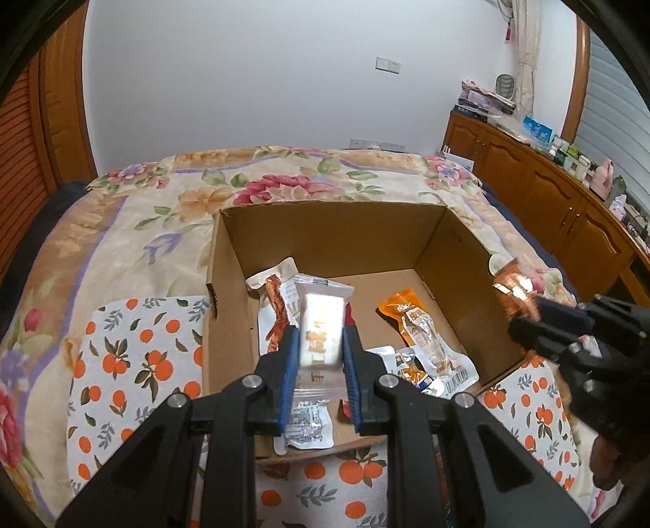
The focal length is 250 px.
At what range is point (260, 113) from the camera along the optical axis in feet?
4.16

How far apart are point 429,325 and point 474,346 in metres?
0.07

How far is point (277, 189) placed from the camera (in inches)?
23.80

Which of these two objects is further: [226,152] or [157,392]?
[226,152]

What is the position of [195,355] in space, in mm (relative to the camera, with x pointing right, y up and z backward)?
(-150, -101, -254)

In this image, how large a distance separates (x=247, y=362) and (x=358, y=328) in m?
0.15

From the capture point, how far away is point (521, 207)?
41.86 inches

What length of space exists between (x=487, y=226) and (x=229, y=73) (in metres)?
1.48

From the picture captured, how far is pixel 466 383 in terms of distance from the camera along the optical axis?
0.834ft

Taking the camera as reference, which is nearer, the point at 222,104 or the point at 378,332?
the point at 378,332

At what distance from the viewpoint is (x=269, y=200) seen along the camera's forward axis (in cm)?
55.8

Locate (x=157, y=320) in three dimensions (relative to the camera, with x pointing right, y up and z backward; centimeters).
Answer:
(-22.1, -6.7, -27.6)

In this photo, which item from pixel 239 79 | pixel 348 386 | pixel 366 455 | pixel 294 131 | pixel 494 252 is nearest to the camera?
pixel 348 386

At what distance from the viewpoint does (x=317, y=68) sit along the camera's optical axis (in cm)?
112.9

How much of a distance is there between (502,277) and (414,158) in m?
0.86

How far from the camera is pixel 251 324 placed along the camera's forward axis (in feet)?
0.95

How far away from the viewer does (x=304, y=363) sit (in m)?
0.12
